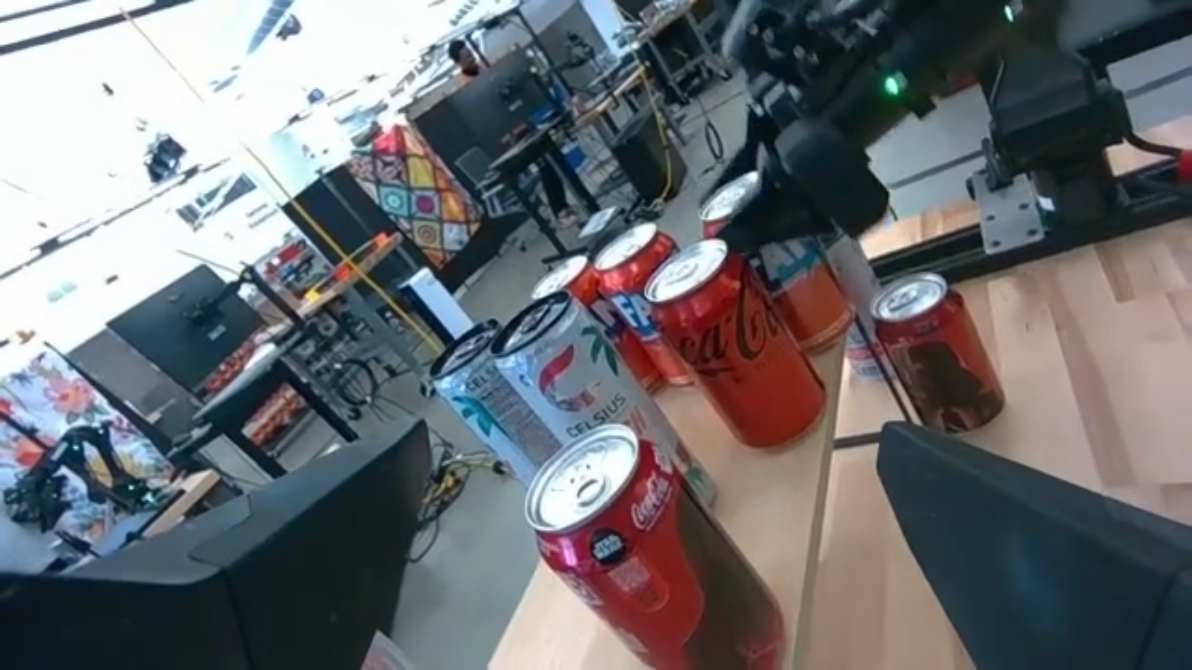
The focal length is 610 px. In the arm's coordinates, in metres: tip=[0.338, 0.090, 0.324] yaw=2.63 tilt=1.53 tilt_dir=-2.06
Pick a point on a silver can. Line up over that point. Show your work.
Silver can: at (561, 363)
Spot straight below the gripper: below the picture
Error right in the picture ≈ -0.063 m
Error up in the picture ≈ 0.184 m
Picture right, in the arm's axes = (cos(yaw), sin(yaw)) = (cos(2.63), sin(2.63)) = (-0.872, 0.490)
Picture up, in the arm's axes = (-sin(yaw), cos(yaw)) = (-0.490, -0.872)
Move = error right × picture right + error up × picture up = -0.063 × (-0.872, 0.490) + 0.184 × (-0.490, -0.872) = (-0.035, -0.191) m
Goal = tip + move = (0.338, 0.090) + (-0.035, -0.191) = (0.303, -0.101) m
Distance to move = √((-0.035)² + (-0.191)²) = 0.194 m
Lined up already (within 0.02 m)? 0.194 ≥ 0.02, so no
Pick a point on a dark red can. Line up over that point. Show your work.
Dark red can: at (928, 335)
Spot straight below the gripper: below the picture
Error right in the picture ≈ 0.132 m
Error up in the picture ≈ 0.308 m
Picture right, in the arm's axes = (cos(yaw), sin(yaw)) = (cos(2.63), sin(2.63)) = (-0.872, 0.490)
Picture up, in the arm's axes = (-sin(yaw), cos(yaw)) = (-0.490, -0.872)
Move = error right × picture right + error up × picture up = 0.132 × (-0.872, 0.490) + 0.308 × (-0.490, -0.872) = (-0.266, -0.204) m
Goal = tip + move = (0.338, 0.090) + (-0.266, -0.204) = (0.072, -0.114) m
Distance to move = √((-0.266)² + (-0.204)²) = 0.335 m
Lined up already (within 0.02 m)? 0.335 ≥ 0.02, so no
